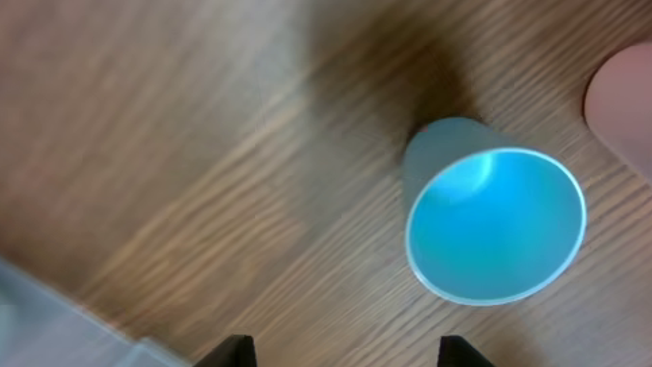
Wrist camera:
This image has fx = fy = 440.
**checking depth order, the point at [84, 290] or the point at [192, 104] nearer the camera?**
the point at [192, 104]

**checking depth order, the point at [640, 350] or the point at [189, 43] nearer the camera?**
the point at [189, 43]

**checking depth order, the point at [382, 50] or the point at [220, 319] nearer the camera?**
the point at [382, 50]

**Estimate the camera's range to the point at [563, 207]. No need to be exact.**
7 inches

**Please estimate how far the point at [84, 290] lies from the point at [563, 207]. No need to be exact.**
12 inches

